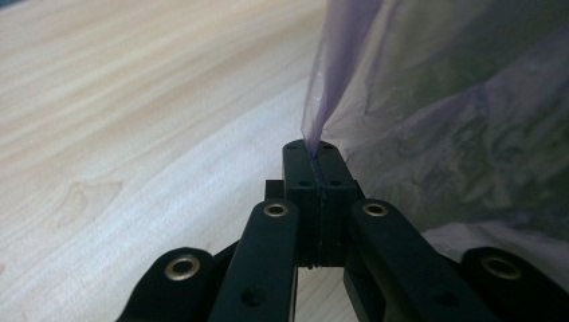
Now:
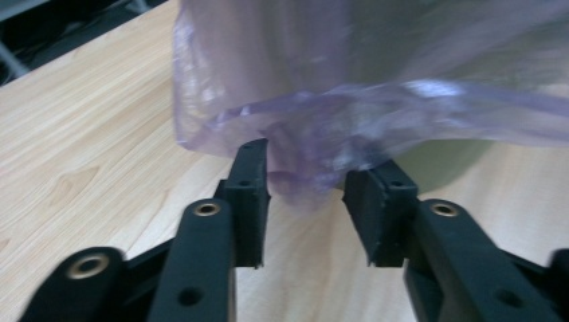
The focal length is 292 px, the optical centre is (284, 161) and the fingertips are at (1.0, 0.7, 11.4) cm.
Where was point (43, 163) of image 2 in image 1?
[51, 155]
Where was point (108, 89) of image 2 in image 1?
[140, 56]
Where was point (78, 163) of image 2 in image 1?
[97, 168]
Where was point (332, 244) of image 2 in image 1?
out of view
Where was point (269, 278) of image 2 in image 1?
out of view
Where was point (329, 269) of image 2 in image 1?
out of view
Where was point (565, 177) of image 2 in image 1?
out of view
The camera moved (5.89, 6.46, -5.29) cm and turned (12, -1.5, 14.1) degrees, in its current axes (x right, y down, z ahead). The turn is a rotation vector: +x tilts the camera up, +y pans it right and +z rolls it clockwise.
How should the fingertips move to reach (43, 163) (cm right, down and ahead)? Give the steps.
In image 1: (51, 155)
Lens distortion: small
With the camera's turn undone = (51, 155) rotated by (-12, 1.5, -14.1) degrees = (68, 273)
Parallax in y = 273 - 163 = 110 px
Pixels from centre = 273 - 161 = 112 px
Depth = (focal length * move down - pixels from centre * move ahead) / parallax = (292 * 6.46 - 112 * (-5.29)) / 110 = (1886.32 - (-592.48)) / 110 = 2478.8 / 110 = 22.5 cm
Right of the camera ≈ -18.8 cm
Down from the camera ≈ 0.1 cm
Offset = (right, down, depth) - fingertips = (-18.8, 0.1, 22.5) - (1.0, 0.7, 11.4) = (-19.8, -0.6, 11.1) cm
Between the fingers? no
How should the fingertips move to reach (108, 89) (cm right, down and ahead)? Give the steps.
In image 1: (140, 56)
Lens distortion: small
With the camera's turn undone = (140, 56) rotated by (-12, 1.5, -14.1) degrees = (142, 156)
Parallax in y = 156 - 89 = 67 px
Pixels from centre = 156 - 161 = -5 px
Depth = (focal length * move down - pixels from centre * move ahead) / parallax = (292 * 6.46 - (-5) * (-5.29)) / 67 = (1886.32 - 26.45) / 67 = 1859.87 / 67 = 27.8 cm
Right of the camera ≈ -17.0 cm
Down from the camera ≈ -6.9 cm
Offset = (right, down, depth) - fingertips = (-17.0, -6.9, 27.8) - (1.0, 0.7, 11.4) = (-18.0, -7.6, 16.4) cm
Between the fingers? no
